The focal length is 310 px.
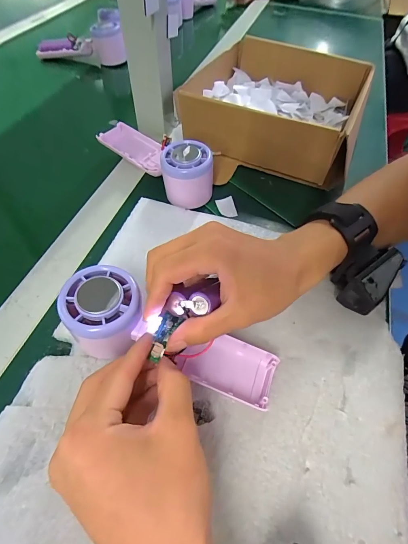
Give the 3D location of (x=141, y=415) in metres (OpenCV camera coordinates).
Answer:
(-0.040, 0.092, 0.197)

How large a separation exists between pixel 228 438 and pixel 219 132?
0.333m

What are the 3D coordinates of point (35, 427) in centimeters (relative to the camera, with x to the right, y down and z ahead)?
(-11.8, 10.9, 21.5)

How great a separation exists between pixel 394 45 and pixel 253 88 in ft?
3.117

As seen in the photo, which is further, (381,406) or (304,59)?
(304,59)

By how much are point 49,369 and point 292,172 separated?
336 millimetres

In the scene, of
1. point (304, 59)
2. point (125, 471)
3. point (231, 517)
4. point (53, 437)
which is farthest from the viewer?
point (304, 59)

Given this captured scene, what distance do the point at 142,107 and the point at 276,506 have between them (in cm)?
43.2

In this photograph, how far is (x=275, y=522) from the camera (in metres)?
0.188

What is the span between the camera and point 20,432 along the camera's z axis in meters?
0.213

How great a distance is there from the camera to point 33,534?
18.2 cm

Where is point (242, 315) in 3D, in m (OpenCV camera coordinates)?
(0.026, 0.029, 0.203)

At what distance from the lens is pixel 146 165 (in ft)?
1.176

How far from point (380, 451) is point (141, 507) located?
0.559ft

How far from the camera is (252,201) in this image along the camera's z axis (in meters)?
0.365

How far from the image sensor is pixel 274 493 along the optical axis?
197mm

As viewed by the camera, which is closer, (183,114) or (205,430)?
(205,430)

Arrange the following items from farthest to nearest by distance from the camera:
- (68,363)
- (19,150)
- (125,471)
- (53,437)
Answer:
(19,150)
(68,363)
(53,437)
(125,471)

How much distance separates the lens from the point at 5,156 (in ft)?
2.239

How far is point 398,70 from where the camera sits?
1012mm

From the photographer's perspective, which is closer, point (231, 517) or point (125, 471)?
point (125, 471)

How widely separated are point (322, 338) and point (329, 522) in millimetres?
124

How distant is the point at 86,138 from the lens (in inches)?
26.26
